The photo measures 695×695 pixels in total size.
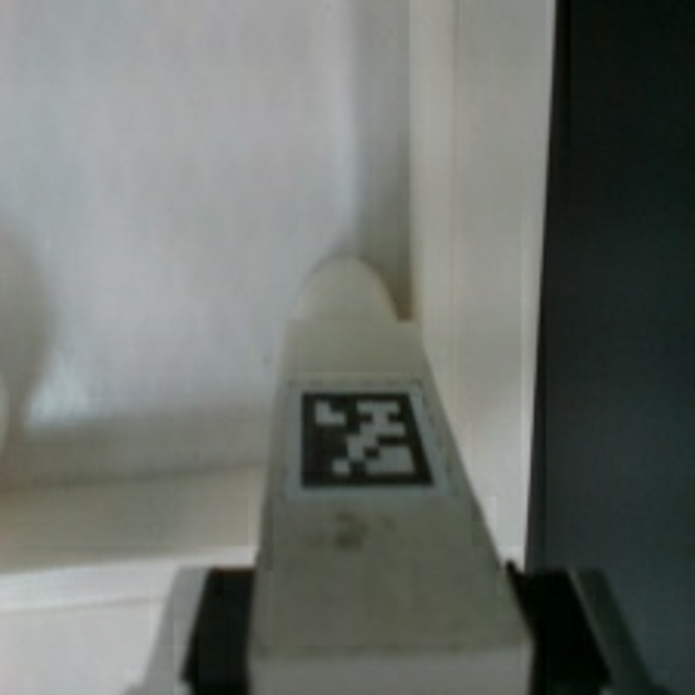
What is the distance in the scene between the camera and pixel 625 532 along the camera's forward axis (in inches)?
6.43

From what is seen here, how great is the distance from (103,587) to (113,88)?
74mm

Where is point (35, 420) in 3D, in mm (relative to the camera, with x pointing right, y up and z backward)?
(-94, -13, -146)

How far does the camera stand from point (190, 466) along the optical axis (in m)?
0.151

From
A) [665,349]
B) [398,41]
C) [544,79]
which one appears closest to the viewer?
[544,79]

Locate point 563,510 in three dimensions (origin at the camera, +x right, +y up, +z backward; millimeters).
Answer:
(69, -31, -160)

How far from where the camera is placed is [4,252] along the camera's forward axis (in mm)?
136

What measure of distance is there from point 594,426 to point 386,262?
73mm

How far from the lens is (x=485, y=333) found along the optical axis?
11.7 cm

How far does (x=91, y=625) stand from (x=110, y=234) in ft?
0.194

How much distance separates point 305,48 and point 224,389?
0.060 m

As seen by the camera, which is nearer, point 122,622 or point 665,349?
point 122,622

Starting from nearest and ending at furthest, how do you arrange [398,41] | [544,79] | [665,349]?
[544,79] → [398,41] → [665,349]

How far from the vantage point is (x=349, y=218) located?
0.137 m

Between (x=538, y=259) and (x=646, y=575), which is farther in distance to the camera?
(x=646, y=575)

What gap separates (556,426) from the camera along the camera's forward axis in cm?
15.4

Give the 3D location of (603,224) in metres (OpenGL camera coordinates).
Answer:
(0.072, 0.019, -0.141)

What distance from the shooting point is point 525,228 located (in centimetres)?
11.2

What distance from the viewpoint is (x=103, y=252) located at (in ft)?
0.450

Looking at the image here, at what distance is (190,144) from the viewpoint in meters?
0.132

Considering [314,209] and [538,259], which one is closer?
[538,259]

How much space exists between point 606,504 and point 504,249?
3.14 inches

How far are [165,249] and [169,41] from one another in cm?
3.1
